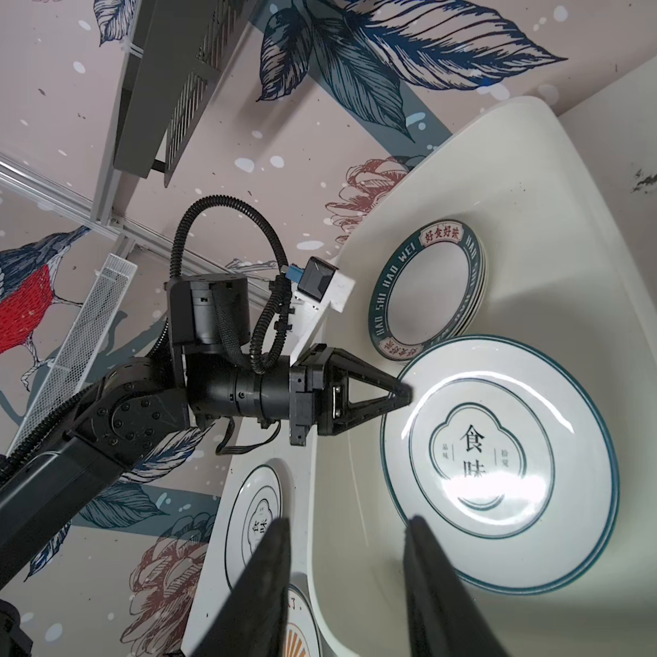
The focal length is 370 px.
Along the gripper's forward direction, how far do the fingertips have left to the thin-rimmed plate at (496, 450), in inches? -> ~6.0 in
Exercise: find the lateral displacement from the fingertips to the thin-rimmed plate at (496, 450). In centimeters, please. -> 11.9 cm right
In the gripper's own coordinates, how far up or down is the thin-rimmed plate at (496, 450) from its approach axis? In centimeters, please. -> 12.5 cm down
